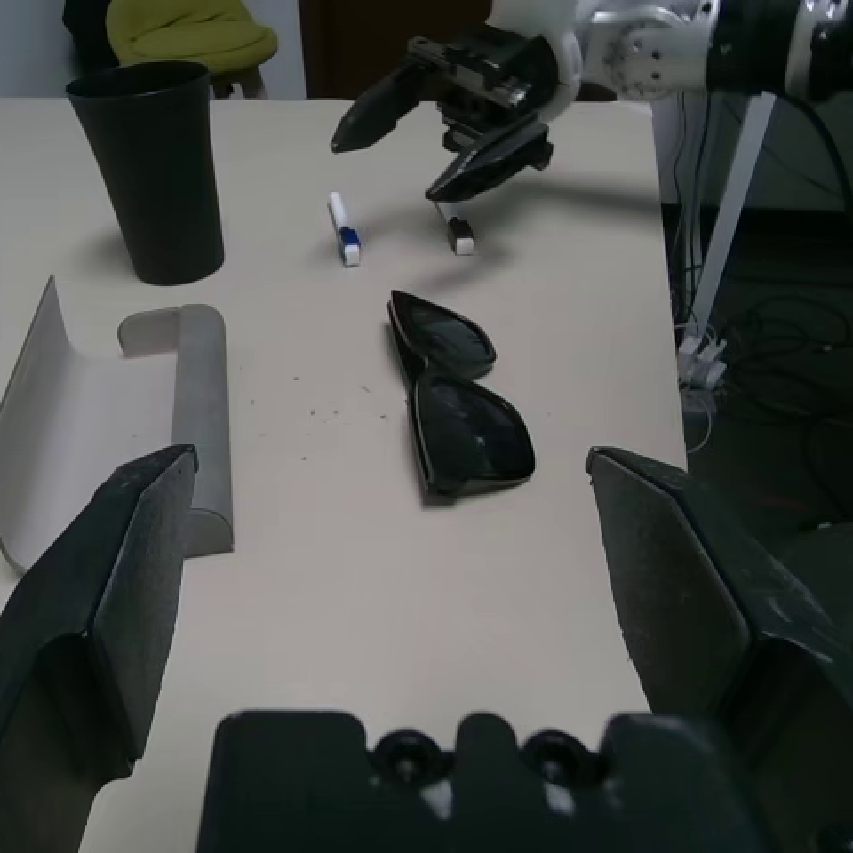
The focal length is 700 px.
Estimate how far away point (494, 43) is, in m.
0.38
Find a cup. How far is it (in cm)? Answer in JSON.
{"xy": [143, 114], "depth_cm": 36.5}
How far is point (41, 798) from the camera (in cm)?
7.3
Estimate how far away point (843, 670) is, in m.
0.07
